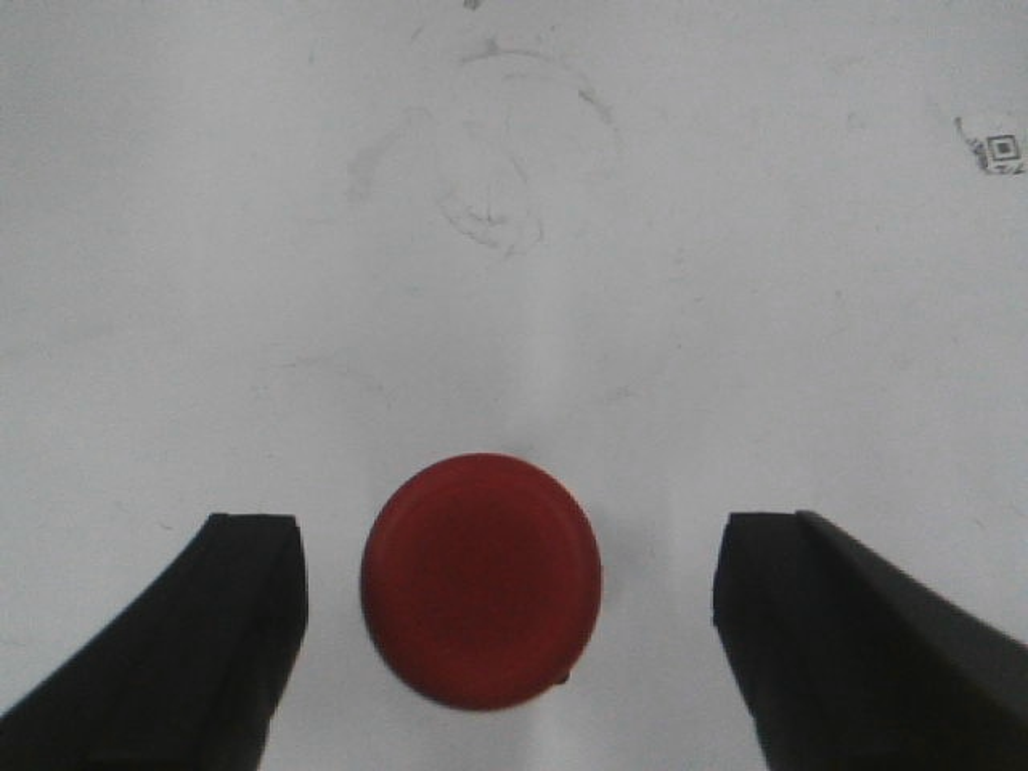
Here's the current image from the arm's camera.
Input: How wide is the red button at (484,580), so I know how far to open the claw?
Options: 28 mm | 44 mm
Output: 44 mm
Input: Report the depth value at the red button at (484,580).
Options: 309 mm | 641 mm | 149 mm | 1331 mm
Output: 149 mm
